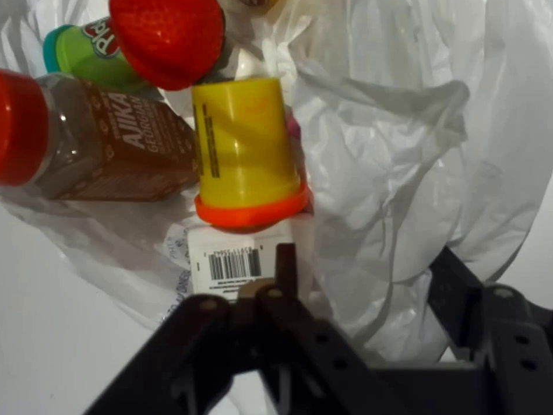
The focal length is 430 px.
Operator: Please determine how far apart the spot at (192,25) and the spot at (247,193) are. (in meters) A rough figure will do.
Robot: About 0.07 meters, straight-line.
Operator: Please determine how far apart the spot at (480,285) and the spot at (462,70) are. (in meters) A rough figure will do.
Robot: About 0.08 meters, straight-line.
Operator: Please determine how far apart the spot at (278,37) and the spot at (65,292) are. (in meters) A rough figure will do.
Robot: About 0.23 meters, straight-line.
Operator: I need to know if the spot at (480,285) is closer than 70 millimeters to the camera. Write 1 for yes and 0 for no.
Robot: 0
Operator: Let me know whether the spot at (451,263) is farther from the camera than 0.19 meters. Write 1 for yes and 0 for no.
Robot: 0
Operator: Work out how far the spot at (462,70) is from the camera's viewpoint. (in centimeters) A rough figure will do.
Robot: Looks like 15 centimeters.
